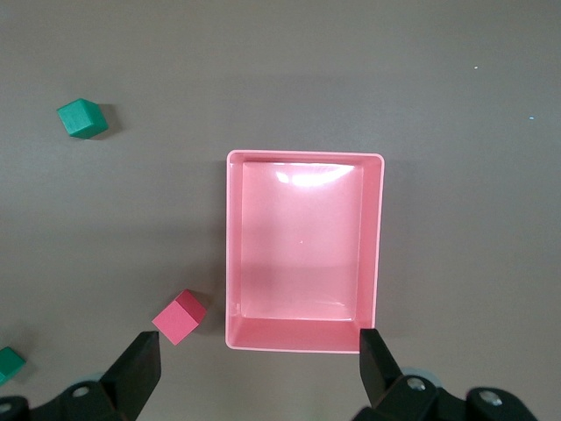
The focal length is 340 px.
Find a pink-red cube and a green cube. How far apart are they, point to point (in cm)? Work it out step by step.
Pink-red cube: at (181, 316), depth ≈ 58.9 cm
Green cube: at (82, 117), depth ≈ 56.5 cm
Difference across the image ≈ 37.5 cm
Depth difference = 58.9 − 56.5 = 2.4 cm
Total distance = √(difference across the image² + depth difference²) = √(37.5² + 2.4²) = 37.6 cm
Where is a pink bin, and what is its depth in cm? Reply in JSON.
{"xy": [302, 237], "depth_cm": 62.9}
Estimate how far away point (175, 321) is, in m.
0.590
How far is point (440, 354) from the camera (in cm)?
64.8
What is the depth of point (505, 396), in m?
0.094
